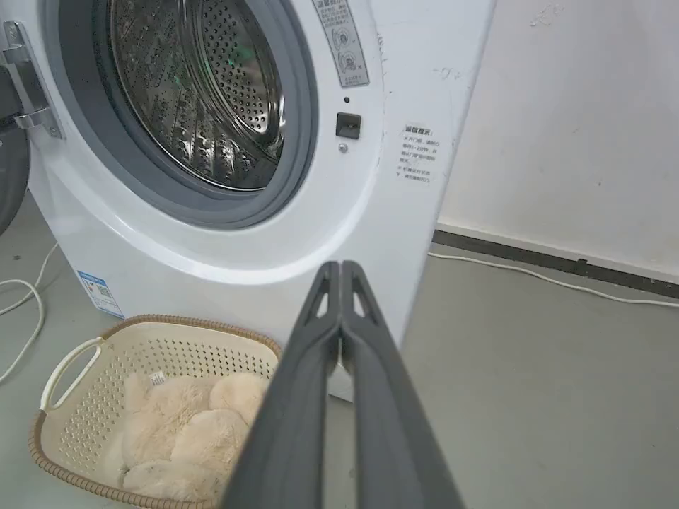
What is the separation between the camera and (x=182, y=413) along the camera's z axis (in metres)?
0.466

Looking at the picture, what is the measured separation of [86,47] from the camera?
40.1 centimetres

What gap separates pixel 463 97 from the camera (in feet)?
0.845

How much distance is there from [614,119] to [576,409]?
559 mm

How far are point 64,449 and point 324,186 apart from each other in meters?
0.486

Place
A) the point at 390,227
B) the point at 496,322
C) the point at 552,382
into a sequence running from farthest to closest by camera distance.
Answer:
the point at 496,322
the point at 552,382
the point at 390,227

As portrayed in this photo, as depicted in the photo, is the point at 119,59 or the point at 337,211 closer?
the point at 337,211

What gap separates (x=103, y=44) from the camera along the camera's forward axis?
0.422 m

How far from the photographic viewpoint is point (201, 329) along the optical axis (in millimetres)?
541

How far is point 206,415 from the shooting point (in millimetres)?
461

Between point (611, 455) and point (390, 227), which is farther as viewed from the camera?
point (611, 455)

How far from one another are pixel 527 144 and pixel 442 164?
0.583 meters

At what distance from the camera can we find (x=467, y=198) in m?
0.868

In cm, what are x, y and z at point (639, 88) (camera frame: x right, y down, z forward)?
(55.4, -30.9, 62.7)

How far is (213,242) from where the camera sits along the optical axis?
0.476 metres

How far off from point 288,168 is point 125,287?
430 millimetres

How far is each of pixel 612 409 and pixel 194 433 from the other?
27.88 inches

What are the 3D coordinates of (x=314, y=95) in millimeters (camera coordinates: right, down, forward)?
(-24, -148, 316)

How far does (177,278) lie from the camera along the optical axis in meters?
0.525

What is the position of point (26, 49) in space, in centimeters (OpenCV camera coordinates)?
(-36.8, -24.2, 37.6)

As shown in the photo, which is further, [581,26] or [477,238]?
[477,238]

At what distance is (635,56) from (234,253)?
77.3 cm

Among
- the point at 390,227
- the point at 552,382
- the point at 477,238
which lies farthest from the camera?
the point at 477,238
